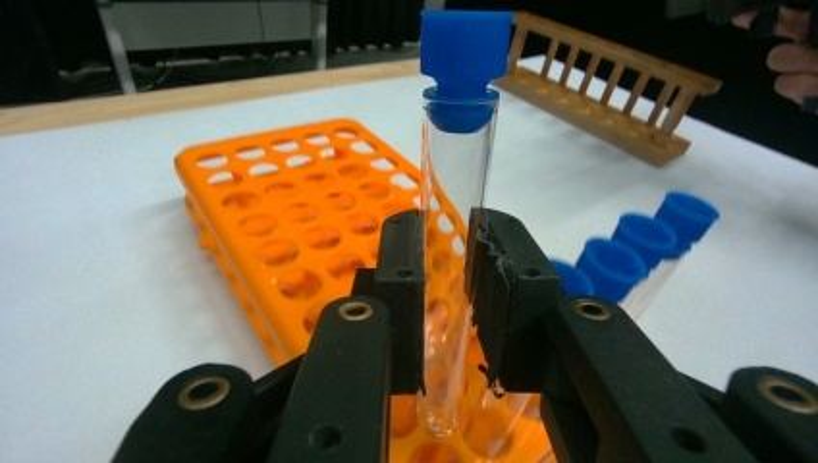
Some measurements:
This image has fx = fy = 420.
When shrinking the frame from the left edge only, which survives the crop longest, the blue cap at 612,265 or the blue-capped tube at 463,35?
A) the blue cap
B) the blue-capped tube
A) the blue cap
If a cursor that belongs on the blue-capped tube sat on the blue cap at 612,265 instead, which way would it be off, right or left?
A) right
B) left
A) right
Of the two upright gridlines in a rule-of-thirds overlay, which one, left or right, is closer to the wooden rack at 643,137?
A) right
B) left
A) right
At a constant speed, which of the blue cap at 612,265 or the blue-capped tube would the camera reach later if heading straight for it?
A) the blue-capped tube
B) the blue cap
B) the blue cap
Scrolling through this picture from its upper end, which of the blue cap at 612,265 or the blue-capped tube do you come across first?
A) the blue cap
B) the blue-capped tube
B) the blue-capped tube
